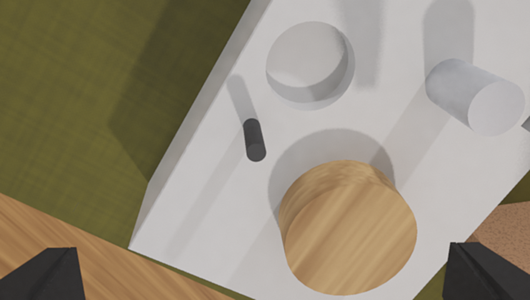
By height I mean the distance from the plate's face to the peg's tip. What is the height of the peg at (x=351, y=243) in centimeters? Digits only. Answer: 1.8
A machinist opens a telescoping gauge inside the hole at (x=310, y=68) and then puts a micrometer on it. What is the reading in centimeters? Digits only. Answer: 2.9
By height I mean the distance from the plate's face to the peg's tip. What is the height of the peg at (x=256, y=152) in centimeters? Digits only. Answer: 2.1
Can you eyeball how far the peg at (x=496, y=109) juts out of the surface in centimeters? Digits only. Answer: 2.7
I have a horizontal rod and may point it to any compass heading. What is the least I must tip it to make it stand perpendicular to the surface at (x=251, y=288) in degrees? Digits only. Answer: 90
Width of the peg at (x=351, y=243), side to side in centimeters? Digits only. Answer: 4.5
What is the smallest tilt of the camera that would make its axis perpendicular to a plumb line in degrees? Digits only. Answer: 65
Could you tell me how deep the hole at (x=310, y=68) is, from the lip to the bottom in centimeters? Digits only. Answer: 0.8
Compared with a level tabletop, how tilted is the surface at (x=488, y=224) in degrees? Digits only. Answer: 90
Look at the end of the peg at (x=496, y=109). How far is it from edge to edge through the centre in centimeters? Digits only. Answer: 1.6
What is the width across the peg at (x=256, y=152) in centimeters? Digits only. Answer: 0.6
